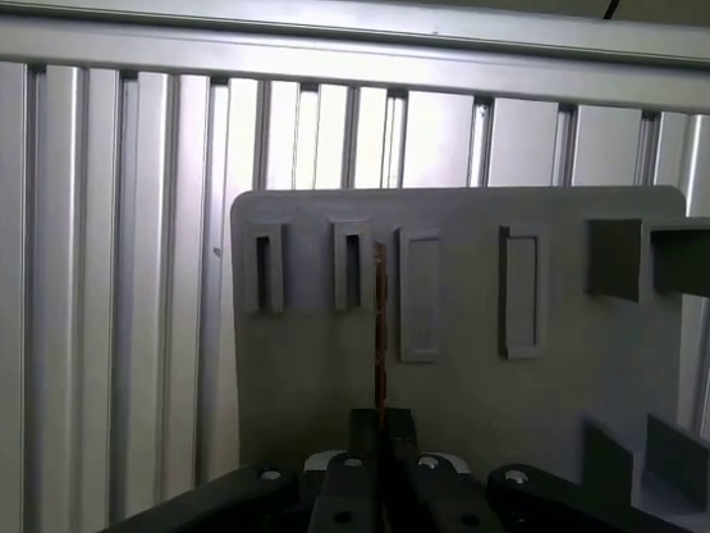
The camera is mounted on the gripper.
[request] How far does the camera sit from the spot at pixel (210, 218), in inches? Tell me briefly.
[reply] The spot at pixel (210, 218) appears at a camera distance of 8.9 inches.
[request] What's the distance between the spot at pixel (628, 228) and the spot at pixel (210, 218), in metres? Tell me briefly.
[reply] Going straight from the spot at pixel (628, 228) to the spot at pixel (210, 218) covers 0.175 metres.
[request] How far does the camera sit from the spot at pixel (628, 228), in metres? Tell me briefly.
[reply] The camera is separated from the spot at pixel (628, 228) by 0.203 metres.
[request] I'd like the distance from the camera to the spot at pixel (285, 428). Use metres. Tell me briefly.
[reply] In camera coordinates, the spot at pixel (285, 428) has a depth of 0.227 metres.
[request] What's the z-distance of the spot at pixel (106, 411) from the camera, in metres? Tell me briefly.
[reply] The range from the camera to the spot at pixel (106, 411) is 0.229 metres.
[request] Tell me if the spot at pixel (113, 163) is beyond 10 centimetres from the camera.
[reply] Yes.
